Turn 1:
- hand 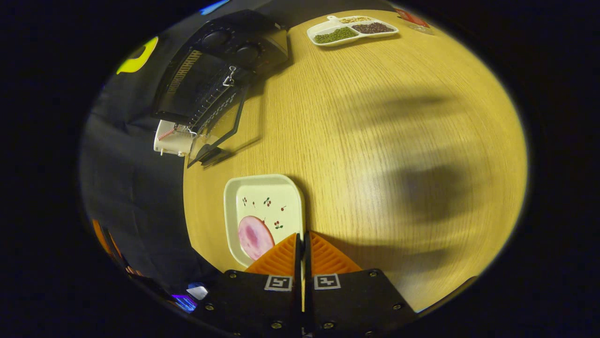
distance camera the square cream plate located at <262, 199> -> ~187 millimetres
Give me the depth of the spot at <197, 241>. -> ~399 millimetres
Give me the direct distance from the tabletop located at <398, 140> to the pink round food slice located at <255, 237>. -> ~214 millimetres
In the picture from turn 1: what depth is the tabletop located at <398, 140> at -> ~109 millimetres
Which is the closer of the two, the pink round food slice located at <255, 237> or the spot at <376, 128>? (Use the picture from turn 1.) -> The spot at <376, 128>
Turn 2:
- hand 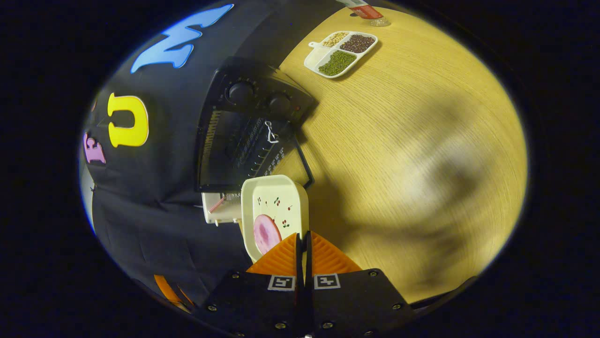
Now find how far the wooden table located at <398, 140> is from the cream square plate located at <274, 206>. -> ~183 millimetres
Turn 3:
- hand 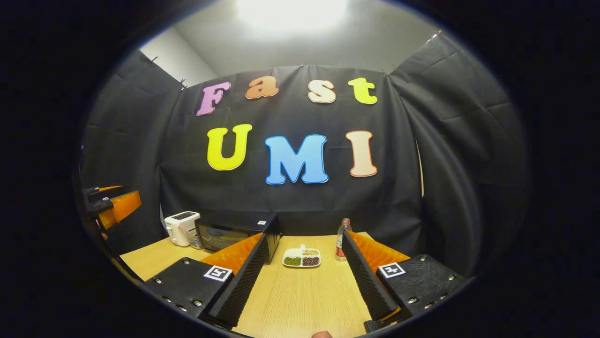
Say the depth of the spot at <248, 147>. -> ~778 millimetres
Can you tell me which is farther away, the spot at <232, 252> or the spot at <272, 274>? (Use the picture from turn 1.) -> The spot at <232, 252>
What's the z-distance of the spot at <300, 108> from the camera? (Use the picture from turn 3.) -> ~780 millimetres
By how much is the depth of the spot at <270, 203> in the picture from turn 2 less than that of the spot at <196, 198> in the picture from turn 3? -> 594 millimetres
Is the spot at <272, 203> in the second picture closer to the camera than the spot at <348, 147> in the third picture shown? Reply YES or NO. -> YES
